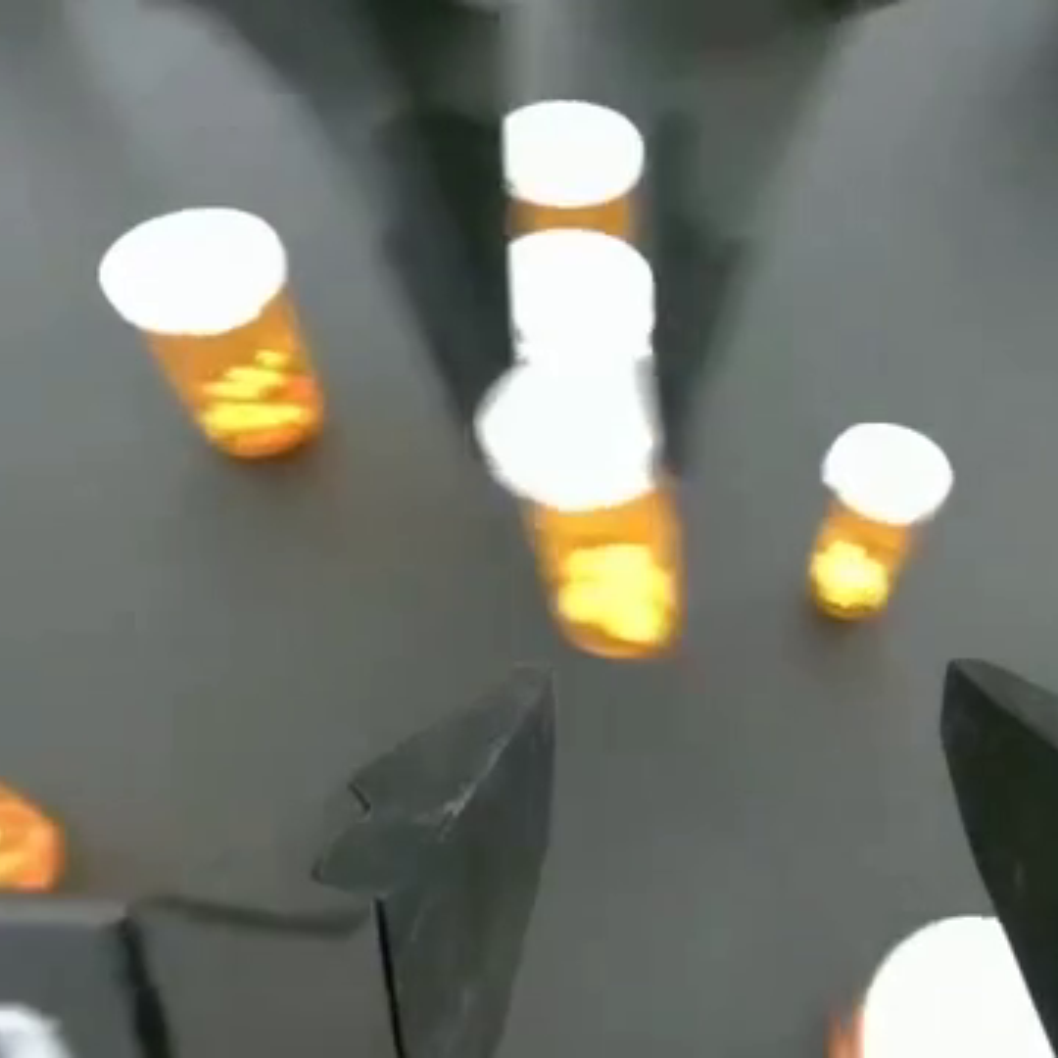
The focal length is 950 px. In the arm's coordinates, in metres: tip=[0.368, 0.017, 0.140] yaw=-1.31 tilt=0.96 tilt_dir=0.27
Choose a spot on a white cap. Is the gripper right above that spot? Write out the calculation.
White cap: at (192, 268)
Going straight down, the gripper lands at: (702, 955)
Gap right in the picture ≈ -0.142 m
Gap up in the picture ≈ 0.164 m
Picture right, in the arm's axes = (cos(yaw), sin(yaw)) = (cos(-1.31), sin(-1.31)) = (0.258, -0.966)
Picture up, in the arm's axes = (-sin(yaw), cos(yaw)) = (0.966, 0.258)
Move = gap right × picture right + gap up × picture up = -0.142 × (0.258, -0.966) + 0.164 × (0.966, 0.258) = (0.122, 0.179) m
Target = tip + move = (0.368, 0.017) + (0.122, 0.179) = (0.490, 0.196) m
Length of the move = √(0.122² + 0.179²) = 0.217 m
Lined up (within 0.02 m)? 0.217 ≥ 0.02, so no
